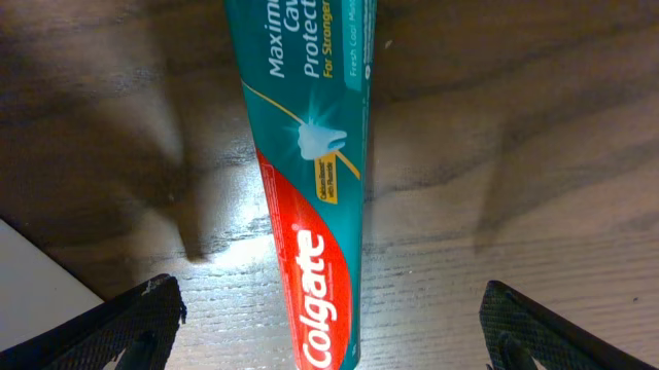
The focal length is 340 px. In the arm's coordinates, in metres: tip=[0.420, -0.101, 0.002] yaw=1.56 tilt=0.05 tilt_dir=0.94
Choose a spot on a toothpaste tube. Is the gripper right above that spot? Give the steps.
Toothpaste tube: at (303, 39)
Going straight down, the gripper lands at: (325, 305)
Offset right in the picture ≈ -0.005 m
Offset up in the picture ≈ 0.070 m
Picture right, in the arm's axes = (cos(yaw), sin(yaw)) = (cos(1.56), sin(1.56)) = (0.011, 1.000)
Picture up, in the arm's axes = (-sin(yaw), cos(yaw)) = (-1.000, 0.011)
Move = offset right × picture right + offset up × picture up = -0.005 × (0.011, 1.000) + 0.070 × (-1.000, 0.011) = (-0.070, -0.004) m
Goal = tip + move = (0.420, -0.101) + (-0.070, -0.004) = (0.350, -0.105) m
Distance to move = √((-0.070)² + (-0.004)²) = 0.070 m
Lined up (within 0.02 m)? 0.070 ≥ 0.02, so no
